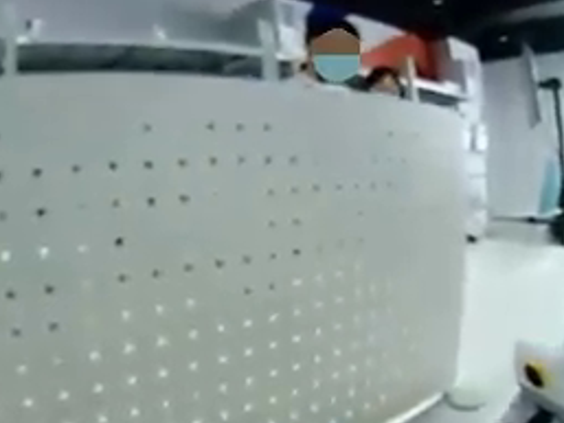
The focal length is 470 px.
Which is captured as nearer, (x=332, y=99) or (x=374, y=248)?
(x=332, y=99)

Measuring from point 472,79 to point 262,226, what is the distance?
16.801ft

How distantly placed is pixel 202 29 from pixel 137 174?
3091 mm

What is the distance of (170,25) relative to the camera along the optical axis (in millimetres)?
2941

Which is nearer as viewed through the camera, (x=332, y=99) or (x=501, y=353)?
(x=332, y=99)

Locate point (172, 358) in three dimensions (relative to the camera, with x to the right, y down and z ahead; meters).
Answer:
(-0.079, 0.109, 0.327)

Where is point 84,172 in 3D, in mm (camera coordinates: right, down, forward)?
(-127, -27, 283)

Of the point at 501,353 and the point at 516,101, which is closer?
the point at 501,353

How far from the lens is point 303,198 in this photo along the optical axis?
399mm

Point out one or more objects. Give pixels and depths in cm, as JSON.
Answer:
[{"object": "pegboard", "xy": [113, 312], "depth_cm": 29.7}]

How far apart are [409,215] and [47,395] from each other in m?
0.390

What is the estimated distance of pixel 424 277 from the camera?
0.519 metres

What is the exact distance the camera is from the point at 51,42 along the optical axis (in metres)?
1.938

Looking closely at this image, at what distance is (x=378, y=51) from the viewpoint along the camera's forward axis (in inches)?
168.84

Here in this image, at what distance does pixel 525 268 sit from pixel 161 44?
2.030 metres

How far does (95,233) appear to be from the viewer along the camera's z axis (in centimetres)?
28.9

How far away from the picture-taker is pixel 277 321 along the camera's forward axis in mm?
386

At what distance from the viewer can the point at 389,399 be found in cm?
49.7
